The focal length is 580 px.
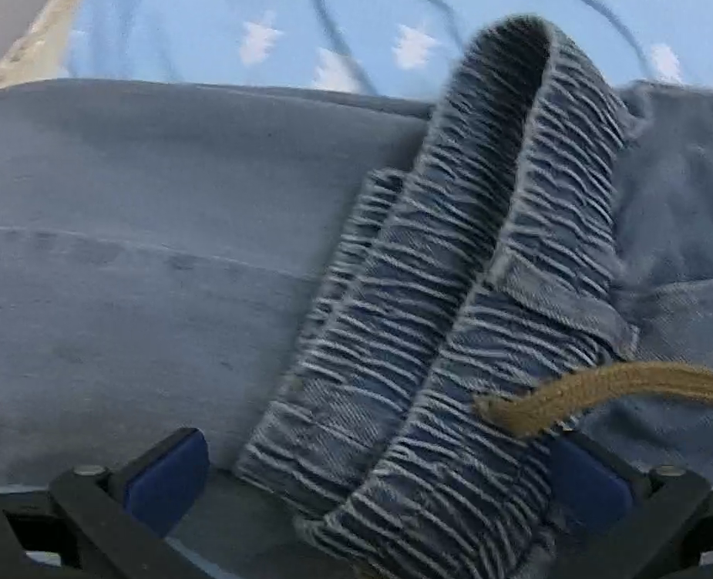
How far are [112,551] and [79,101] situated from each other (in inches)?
7.22

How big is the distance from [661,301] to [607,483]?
67 mm

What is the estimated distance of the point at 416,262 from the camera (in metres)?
0.149

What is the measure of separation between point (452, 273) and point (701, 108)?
4.35 inches

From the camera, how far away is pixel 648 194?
15.4cm

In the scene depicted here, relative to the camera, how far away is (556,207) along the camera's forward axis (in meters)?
0.140

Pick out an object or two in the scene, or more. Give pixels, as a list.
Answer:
- tan drawstring (712, 399)

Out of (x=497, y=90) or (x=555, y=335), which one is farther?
(x=497, y=90)

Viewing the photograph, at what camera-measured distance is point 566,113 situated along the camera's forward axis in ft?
0.473

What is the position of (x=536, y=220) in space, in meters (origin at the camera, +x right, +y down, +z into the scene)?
(0.045, -0.018, 0.139)

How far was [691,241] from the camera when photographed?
149 millimetres

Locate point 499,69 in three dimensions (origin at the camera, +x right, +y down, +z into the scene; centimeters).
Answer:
(4.2, -6.6, 15.9)

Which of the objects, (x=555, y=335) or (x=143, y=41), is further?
(x=143, y=41)

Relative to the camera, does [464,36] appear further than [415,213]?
Yes

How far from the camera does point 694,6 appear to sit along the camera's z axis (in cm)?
26.3

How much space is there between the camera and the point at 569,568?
0.064 m

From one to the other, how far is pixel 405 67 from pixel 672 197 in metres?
0.144

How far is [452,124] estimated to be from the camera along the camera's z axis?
0.156m
